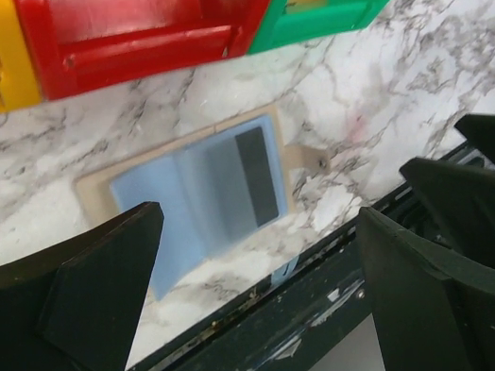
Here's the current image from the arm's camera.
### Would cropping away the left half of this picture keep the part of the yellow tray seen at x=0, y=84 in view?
no

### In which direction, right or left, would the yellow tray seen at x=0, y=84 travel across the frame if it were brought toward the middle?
right

